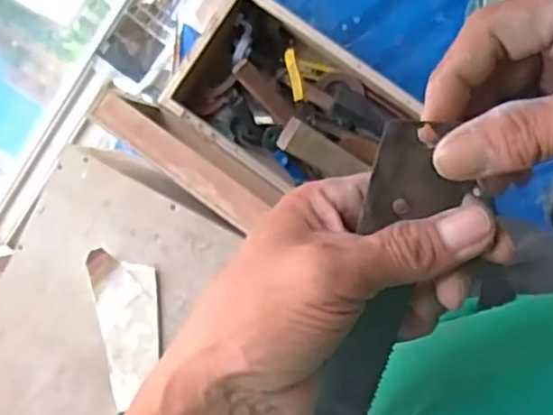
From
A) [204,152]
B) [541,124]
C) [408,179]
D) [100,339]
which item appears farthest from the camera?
[204,152]

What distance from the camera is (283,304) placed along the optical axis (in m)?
0.26

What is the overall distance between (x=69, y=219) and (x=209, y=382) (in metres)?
0.82

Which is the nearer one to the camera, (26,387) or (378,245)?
(378,245)

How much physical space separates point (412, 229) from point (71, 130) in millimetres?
1246

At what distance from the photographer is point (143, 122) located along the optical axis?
100.6cm

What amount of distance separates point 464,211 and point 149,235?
2.645 feet

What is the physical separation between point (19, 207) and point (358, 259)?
133.9cm

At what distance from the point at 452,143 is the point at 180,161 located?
30.16 inches

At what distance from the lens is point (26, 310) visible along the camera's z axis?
3.420 feet

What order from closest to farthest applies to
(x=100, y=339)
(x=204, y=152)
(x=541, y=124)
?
(x=541, y=124), (x=100, y=339), (x=204, y=152)

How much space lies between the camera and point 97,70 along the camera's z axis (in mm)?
1408

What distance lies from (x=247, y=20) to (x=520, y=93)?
105.0 centimetres

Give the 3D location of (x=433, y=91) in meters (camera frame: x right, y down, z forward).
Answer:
(0.064, -0.047, 0.280)

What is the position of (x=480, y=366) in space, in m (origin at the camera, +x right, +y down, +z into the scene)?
(0.094, 0.073, 0.318)

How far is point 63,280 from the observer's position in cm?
103.1

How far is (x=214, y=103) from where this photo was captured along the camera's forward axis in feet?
4.49

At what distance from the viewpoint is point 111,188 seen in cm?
104.7

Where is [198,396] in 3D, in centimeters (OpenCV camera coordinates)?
(-3.2, 7.7, 27.9)

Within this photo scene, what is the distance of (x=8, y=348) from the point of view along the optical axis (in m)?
1.05

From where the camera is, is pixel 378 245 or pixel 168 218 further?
pixel 168 218

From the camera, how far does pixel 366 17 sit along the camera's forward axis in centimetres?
137.5

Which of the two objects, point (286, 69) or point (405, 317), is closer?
point (405, 317)
